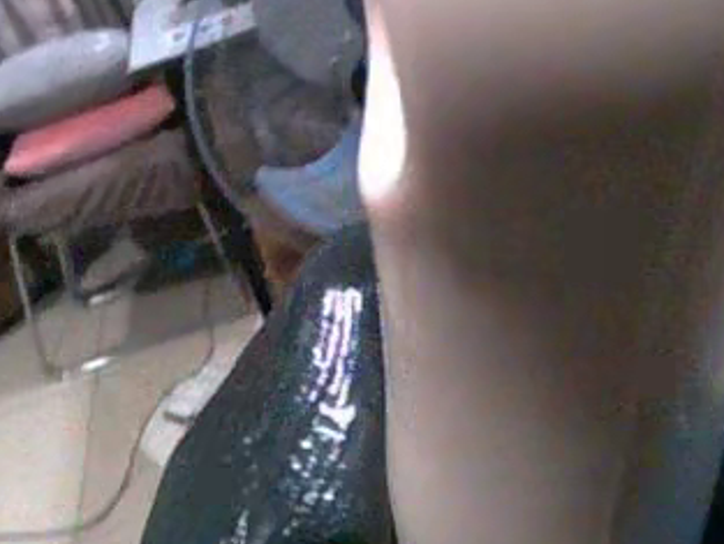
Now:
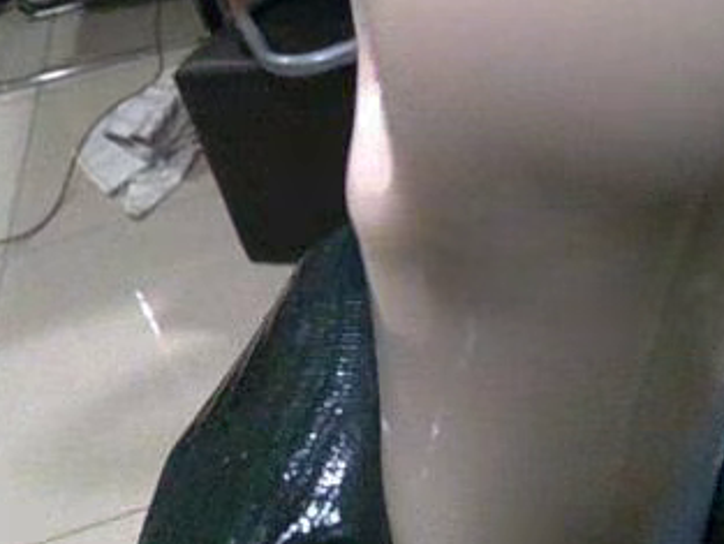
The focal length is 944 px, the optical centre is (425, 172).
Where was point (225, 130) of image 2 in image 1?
hidden
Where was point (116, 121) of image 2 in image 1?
[175, 401]
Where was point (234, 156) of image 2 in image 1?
hidden
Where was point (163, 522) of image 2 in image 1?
on the gripper
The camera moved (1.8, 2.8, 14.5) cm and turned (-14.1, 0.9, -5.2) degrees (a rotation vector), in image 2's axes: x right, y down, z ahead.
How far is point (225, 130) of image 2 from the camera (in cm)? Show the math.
In image 1: hidden, so can't triangulate
Depth by eye ≈ 100.1 cm
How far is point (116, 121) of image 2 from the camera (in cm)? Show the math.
In image 1: (175, 401)
Lens distortion: small
Without the rotation = (175, 401) rotated by (14.1, -0.9, 5.2) degrees = (157, 142)
Disparity in x = 157 - 116 = 41 px
Pixels from centre = 157 - 425 = -268 px
Depth = (focal length × move right - pixels from centre × move ahead) / disparity = (944 × 1.8 - (-268) × 14.5) / 41 = (1699.2 - (-3886)) / 41 = 5585.2 / 41 = 136.2 cm
